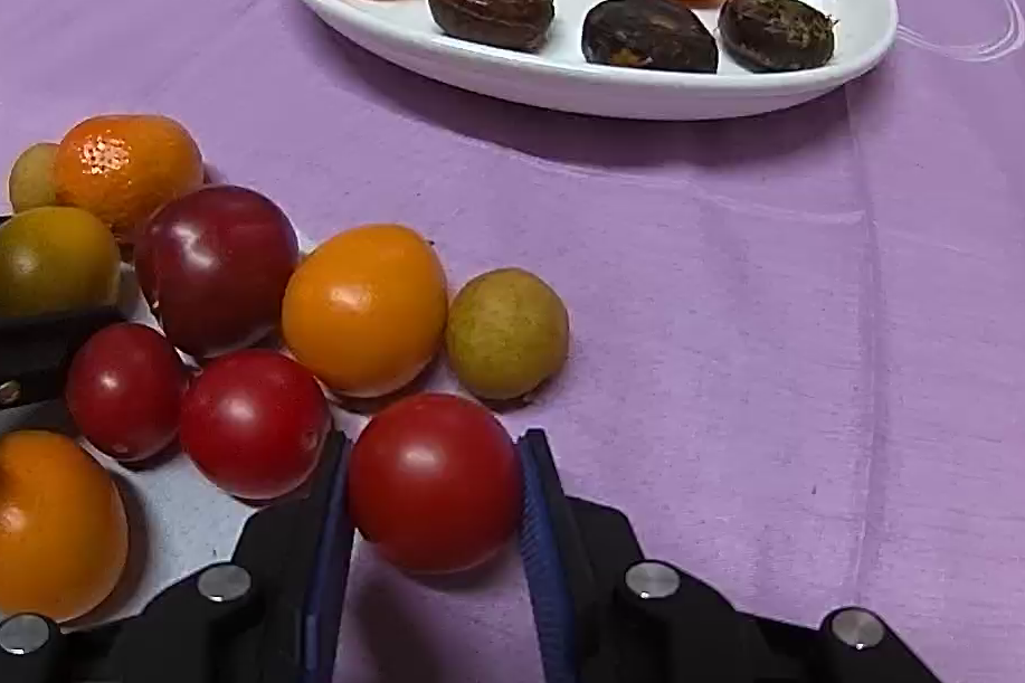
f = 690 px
Question: Drawing a vertical divider line midway between the orange located at (40,521) and the red tomato located at (434,482), which side of it is the orange located at (40,521) on, right or left?
Answer: left

Question: Which side of the red tomato located at (434,482), left or right from the camera's view, can a gripper come in from sideways with no risk of bumping the orange located at (40,521)?
Answer: right

